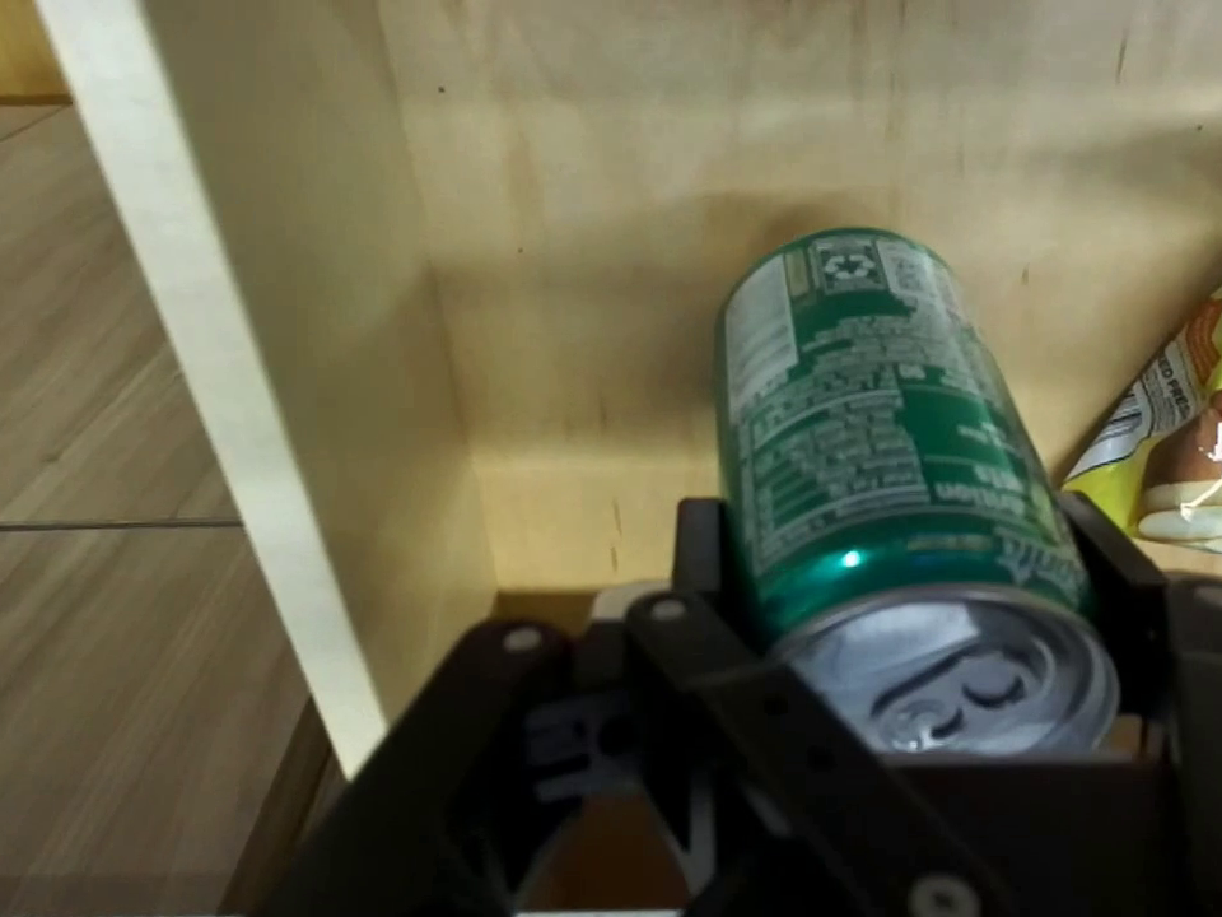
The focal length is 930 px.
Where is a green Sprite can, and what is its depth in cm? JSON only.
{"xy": [910, 562], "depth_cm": 12.3}
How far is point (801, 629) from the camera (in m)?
0.12
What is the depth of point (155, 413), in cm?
38.5
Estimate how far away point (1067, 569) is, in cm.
13.0
